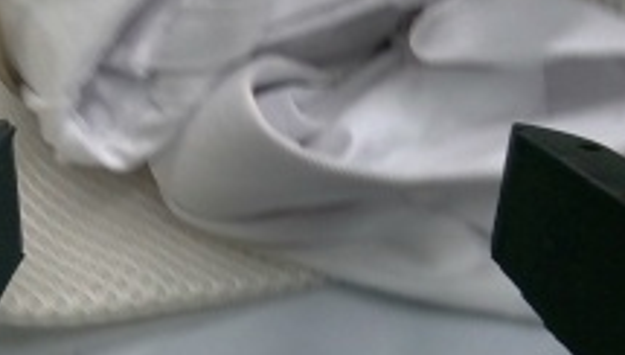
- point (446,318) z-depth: 15.1 cm.
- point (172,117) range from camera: 14.0 cm.
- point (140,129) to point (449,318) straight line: 8.1 cm.
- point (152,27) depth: 13.8 cm.
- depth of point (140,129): 14.0 cm.
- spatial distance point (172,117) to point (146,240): 2.8 cm.
